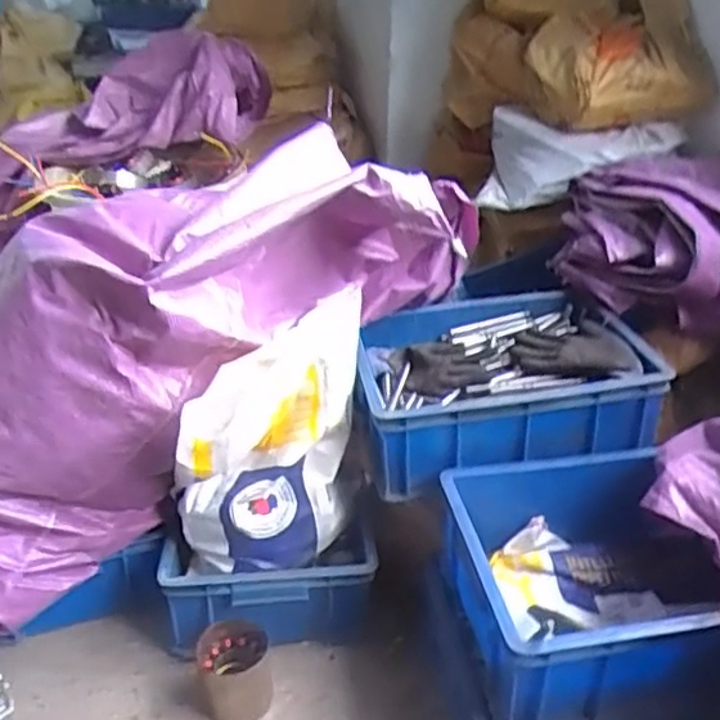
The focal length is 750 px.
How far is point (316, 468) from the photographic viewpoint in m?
1.017

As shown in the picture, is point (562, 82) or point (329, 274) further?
point (562, 82)

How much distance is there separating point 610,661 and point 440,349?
20.14 inches

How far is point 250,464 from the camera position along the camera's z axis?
986 mm

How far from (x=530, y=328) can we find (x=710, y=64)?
0.661 metres

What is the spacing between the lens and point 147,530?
3.455 ft

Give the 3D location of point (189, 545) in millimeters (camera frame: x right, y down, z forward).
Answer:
(-232, 253, 1021)

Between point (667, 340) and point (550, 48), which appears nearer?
point (667, 340)

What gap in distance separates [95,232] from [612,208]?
778 millimetres

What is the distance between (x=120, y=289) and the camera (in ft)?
2.718

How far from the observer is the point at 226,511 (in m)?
0.994

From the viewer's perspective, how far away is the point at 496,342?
3.717ft

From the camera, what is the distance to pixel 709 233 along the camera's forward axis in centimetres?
101.9

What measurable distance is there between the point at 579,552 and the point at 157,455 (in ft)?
1.853

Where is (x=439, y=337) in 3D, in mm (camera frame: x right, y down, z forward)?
(124, -35, 1176)

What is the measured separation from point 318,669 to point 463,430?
394 mm

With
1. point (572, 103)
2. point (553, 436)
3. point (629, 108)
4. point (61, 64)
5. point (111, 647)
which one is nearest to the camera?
point (553, 436)

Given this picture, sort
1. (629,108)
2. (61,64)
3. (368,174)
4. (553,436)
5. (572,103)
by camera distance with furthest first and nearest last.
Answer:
(61,64) > (572,103) > (629,108) > (553,436) > (368,174)

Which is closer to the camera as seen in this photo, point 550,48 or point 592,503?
point 592,503

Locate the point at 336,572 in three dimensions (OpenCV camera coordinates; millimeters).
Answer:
(-32, 284, 1003)

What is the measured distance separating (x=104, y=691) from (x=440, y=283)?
732 mm

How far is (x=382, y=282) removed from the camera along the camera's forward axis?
113.4 cm

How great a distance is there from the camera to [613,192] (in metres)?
1.207
